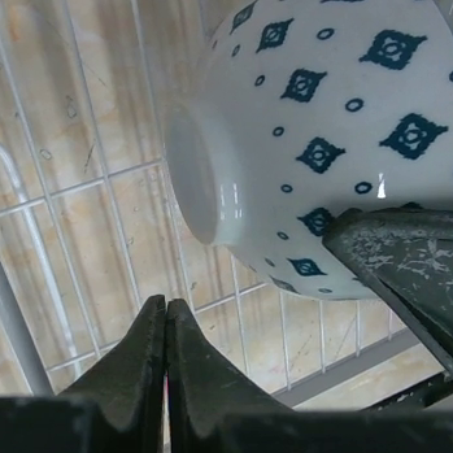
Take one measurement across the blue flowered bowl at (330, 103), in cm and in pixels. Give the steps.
Physical size ≈ 9.4 cm
Opposite edges: (202, 241), (447, 26)
Apparent size = √((447 - 202)² + (241 - 26)²) = 326 px
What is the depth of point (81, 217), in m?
0.267
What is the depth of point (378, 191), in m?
0.129
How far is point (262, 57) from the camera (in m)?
0.145
